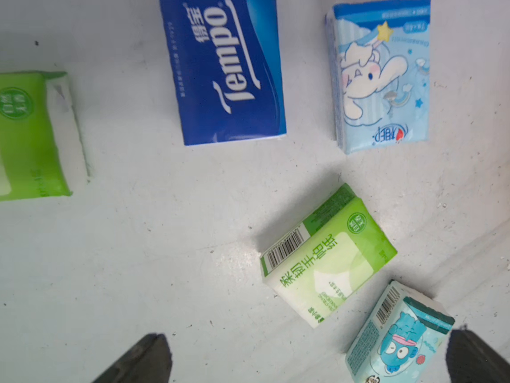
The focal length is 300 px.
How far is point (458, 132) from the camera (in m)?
0.215
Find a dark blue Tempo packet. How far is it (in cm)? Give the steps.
Location: (218, 4)
Endpoints: (169, 54), (278, 43)
Size in pixels = sqrt((278 - 169)^2 + (54 - 43)^2) = 110 px
Physical size ≈ 4.9 cm
Depth = focal length * physical size / size in pixels = 300 * 4.9 / 110 = 13.4 cm
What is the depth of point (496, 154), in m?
0.230
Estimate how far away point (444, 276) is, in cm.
25.3
